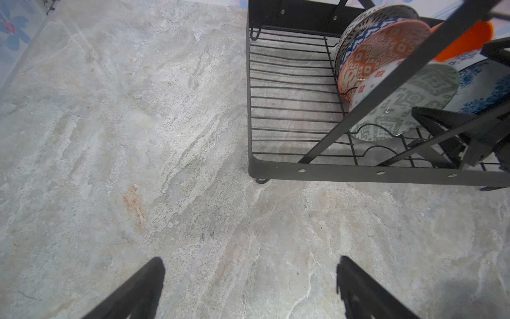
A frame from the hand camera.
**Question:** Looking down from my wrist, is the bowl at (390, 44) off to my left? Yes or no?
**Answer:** No.

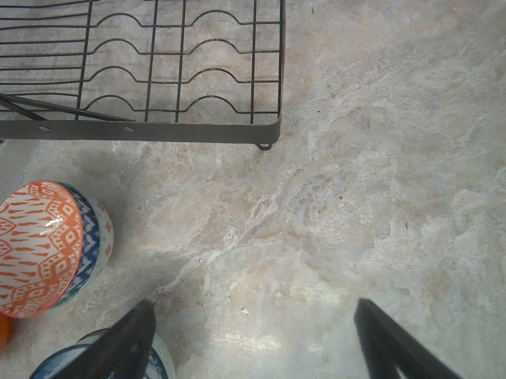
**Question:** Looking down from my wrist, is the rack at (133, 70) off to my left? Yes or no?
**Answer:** Yes.

